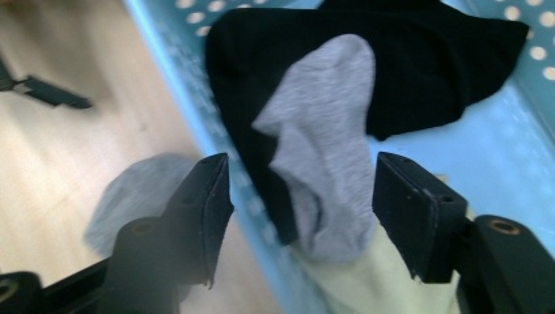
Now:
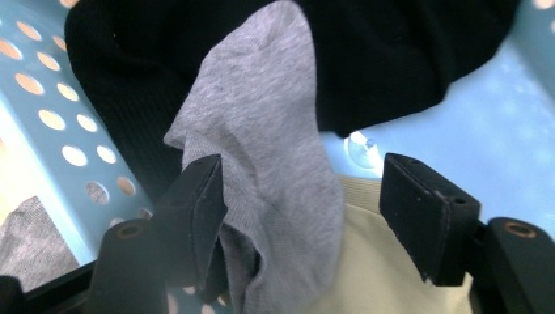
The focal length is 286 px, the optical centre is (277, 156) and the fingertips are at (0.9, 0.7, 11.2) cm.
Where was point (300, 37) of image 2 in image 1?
[365, 62]
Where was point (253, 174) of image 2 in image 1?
[320, 156]
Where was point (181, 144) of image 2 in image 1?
[269, 129]
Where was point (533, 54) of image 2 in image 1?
[528, 92]
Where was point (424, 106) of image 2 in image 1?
[445, 122]
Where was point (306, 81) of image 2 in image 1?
[366, 93]
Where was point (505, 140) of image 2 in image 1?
[505, 156]
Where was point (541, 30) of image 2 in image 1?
[535, 74]
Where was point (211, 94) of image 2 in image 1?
[294, 96]
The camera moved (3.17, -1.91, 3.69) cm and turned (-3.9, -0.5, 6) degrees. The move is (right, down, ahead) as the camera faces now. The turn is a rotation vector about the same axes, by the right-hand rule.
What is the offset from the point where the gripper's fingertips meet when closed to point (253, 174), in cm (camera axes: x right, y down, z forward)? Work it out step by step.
Same point in image 1: (320, 156)
Lens distortion: small
With the camera's turn undone = (320, 156) rotated by (3.9, 0.5, -6) degrees = (321, 132)
Disparity in x = 321 - 253 = 68 px
Pixels from centre = 321 - 277 = 44 px
Depth = (focal length × move right - pixels from centre × move ahead) / disparity = (286 × 3.17 - 44 × 3.69) / 68 = (906.62 - 162.36) / 68 = 744.26 / 68 = 10.9 cm
Right of the camera = (x - centre x) × depth / focal length = (253 - 277) × 10.9 / 286 = -0.9 cm
Down from the camera = (y - centre y) × depth / focal length = (174 - 156) × 10.9 / 286 = 0.7 cm
Offset = (right, down, depth) - fingertips = (-0.9, 0.7, 10.9) - (0.9, 0.7, 11.2) = (-1.8, 0.0, -0.3) cm
Between the fingers? yes
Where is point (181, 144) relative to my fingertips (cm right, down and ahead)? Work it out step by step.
Same point in image 1: (269, 129)
Lens distortion: small
With the camera's turn undone = (269, 129) rotated by (3.9, 0.5, -6) degrees = (268, 110)
Disparity in x = 268 - 181 = 87 px
Pixels from centre = 268 - 277 = -9 px
Depth = (focal length × move right - pixels from centre × move ahead) / disparity = (286 × 3.17 - (-9) × 3.69) / 87 = (906.62 - (-33.21)) / 87 = 939.83 / 87 = 10.8 cm
Right of the camera = (x - centre x) × depth / focal length = (181 - 277) × 10.8 / 286 = -3.6 cm
Down from the camera = (y - centre y) × depth / focal length = (144 - 156) × 10.8 / 286 = -0.5 cm
Offset = (right, down, depth) - fingertips = (-3.6, -0.5, 10.8) - (0.9, 0.7, 11.2) = (-4.5, -1.2, -0.4) cm
Between the fingers? maybe
